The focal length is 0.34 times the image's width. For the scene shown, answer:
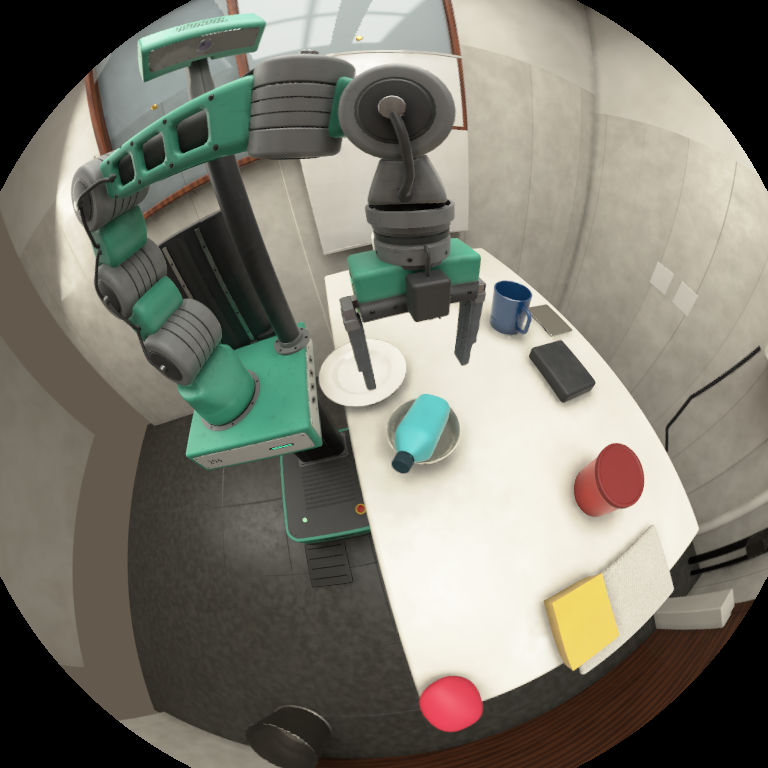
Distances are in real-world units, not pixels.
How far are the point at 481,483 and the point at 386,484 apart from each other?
0.539ft

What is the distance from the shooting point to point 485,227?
4.092 feet

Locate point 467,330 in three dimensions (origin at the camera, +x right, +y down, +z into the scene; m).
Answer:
(0.092, -0.059, 0.272)

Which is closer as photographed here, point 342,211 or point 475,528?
point 475,528

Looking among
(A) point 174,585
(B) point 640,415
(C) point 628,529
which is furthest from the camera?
(A) point 174,585

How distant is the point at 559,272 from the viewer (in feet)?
5.220

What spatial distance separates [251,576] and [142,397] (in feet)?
5.435

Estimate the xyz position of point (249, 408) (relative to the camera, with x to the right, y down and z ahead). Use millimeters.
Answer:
(-265, 48, 461)

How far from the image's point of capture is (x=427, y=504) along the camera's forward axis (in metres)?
0.392

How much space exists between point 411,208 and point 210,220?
1.501 ft

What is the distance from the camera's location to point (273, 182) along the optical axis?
84.3 centimetres

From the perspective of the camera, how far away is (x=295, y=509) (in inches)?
40.46

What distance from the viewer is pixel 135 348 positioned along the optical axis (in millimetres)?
1177

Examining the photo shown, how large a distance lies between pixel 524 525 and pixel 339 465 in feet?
3.050

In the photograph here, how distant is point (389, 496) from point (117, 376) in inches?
89.32

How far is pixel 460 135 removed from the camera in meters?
0.754

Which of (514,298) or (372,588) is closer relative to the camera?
(514,298)

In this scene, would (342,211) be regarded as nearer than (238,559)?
Yes

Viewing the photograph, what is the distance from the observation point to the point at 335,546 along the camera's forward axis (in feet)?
3.645

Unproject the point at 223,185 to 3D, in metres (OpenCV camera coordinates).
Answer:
(-0.251, -0.311, 0.264)

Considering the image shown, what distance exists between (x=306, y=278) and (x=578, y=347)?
127.7 cm

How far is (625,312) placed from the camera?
1.179 metres

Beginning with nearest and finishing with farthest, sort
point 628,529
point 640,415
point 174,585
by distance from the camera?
point 628,529 → point 640,415 → point 174,585
